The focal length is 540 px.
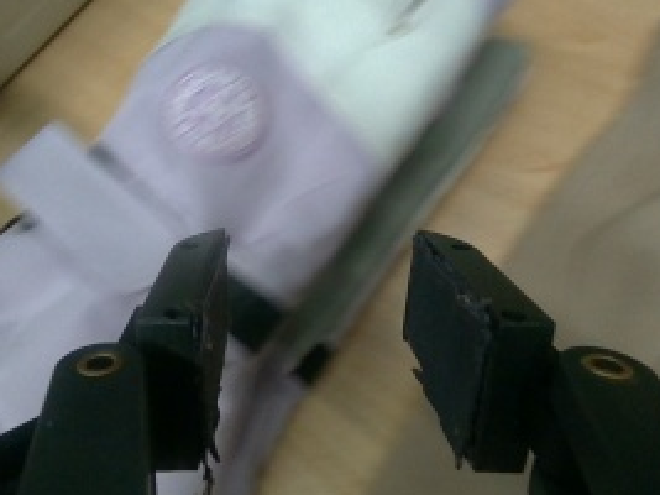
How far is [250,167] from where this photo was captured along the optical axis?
0.154m

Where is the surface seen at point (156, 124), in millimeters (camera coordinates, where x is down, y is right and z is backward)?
(-37, -52, -157)

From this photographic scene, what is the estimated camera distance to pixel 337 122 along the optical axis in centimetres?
16.0

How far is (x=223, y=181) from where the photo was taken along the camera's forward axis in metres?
0.152

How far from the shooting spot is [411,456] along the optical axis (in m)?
0.181

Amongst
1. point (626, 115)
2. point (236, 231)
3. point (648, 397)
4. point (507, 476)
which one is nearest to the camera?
point (648, 397)

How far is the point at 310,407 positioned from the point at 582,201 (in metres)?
0.126

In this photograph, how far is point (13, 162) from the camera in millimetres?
153

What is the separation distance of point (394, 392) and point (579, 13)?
0.610 feet

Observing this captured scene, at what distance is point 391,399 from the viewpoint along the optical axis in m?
0.189

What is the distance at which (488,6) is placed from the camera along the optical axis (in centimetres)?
18.1

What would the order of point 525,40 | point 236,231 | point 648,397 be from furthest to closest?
1. point 525,40
2. point 236,231
3. point 648,397

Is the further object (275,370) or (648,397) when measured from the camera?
(275,370)

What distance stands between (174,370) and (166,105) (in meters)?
0.108

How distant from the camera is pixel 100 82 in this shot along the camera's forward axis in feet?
0.866

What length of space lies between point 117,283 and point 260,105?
0.217ft

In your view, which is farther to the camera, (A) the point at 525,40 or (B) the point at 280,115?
(A) the point at 525,40

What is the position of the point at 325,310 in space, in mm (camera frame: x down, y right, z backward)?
(23, -2, -194)

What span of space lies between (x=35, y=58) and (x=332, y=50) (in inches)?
7.81

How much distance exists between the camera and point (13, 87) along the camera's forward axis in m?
0.269

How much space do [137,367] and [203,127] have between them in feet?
0.337

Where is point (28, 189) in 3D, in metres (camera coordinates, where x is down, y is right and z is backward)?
(-0.017, -0.090, -0.150)
